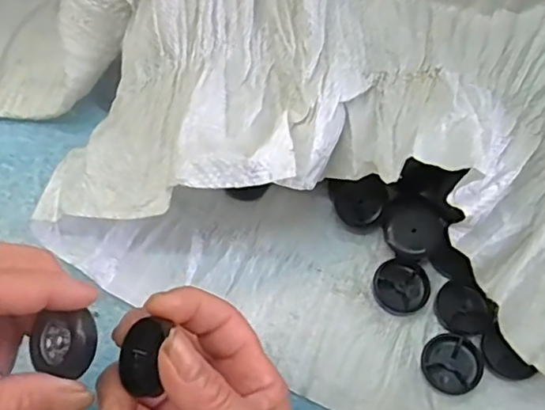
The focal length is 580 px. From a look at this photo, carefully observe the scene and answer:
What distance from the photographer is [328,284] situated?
0.34 m

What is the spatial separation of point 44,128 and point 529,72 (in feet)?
1.00

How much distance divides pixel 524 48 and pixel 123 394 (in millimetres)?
295

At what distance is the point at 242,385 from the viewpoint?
0.26m

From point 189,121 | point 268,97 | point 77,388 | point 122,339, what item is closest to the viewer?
point 77,388

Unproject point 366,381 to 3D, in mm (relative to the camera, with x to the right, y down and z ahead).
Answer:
(53, 99, 323)

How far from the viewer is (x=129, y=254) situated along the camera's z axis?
1.119 feet

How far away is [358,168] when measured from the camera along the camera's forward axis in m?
0.32

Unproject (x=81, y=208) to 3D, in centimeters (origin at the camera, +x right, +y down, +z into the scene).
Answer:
(-9.4, 0.2, 28.6)

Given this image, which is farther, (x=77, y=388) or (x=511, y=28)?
(x=511, y=28)

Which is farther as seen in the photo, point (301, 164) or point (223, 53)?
point (223, 53)

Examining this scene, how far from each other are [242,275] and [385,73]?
14.7cm

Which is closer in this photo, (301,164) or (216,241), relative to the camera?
(301,164)

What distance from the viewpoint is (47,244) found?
32.8 cm

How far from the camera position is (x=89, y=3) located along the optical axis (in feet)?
1.14

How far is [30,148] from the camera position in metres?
0.37

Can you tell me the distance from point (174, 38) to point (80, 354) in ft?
0.63

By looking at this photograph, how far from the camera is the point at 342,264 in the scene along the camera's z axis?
34.6 cm

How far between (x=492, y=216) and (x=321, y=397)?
14.1 centimetres

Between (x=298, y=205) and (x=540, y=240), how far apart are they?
0.459 feet

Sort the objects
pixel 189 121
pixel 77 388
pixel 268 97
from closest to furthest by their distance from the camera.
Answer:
pixel 77 388 < pixel 189 121 < pixel 268 97

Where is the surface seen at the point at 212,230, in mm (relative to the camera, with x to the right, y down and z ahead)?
(-37, 16, 350)

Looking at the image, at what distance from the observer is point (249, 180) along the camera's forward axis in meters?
0.27
